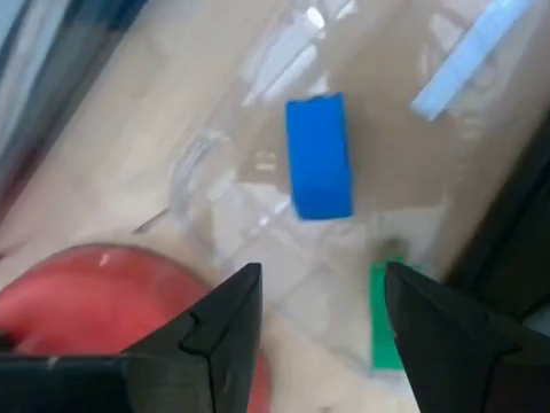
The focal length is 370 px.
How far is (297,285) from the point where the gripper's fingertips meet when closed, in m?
0.05

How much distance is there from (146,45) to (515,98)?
0.410ft

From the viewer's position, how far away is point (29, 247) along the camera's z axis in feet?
0.58

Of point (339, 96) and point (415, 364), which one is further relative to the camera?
point (339, 96)

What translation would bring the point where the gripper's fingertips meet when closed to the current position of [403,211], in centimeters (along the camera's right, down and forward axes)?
(3.4, -1.8, 2.7)

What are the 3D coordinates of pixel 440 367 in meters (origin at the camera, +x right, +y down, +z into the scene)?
(0.033, 0.032, 0.073)

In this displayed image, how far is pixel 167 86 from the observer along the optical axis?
136 mm

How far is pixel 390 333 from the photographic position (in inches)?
4.98

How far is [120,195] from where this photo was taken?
158 millimetres

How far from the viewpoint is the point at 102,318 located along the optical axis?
0.15 m

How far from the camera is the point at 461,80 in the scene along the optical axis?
0.12 metres

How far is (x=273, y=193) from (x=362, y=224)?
0.119 ft

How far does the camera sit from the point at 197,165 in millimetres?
146

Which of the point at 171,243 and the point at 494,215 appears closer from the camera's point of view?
the point at 494,215

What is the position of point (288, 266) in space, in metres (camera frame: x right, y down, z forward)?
(0.006, 0.025, 0.155)

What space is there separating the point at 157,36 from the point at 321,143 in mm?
71

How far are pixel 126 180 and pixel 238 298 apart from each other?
0.10m

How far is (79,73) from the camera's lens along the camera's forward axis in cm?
14.1

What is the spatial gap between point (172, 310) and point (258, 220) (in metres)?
0.05

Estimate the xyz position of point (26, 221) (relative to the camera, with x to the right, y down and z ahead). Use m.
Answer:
(-0.113, 0.007, 0.172)

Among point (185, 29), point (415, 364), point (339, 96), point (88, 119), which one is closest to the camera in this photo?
point (415, 364)

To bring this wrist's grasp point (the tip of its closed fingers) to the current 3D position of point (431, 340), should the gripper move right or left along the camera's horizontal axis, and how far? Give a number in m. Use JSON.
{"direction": "right", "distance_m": 0.019}

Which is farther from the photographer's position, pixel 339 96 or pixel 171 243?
pixel 171 243

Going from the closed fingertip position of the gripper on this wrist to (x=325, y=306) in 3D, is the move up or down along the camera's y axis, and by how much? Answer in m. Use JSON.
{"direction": "down", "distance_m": 0.023}

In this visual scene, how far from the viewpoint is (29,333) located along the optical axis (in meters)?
0.15

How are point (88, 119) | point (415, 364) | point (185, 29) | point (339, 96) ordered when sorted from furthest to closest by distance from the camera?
1. point (88, 119)
2. point (185, 29)
3. point (339, 96)
4. point (415, 364)

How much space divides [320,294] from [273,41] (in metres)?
0.10
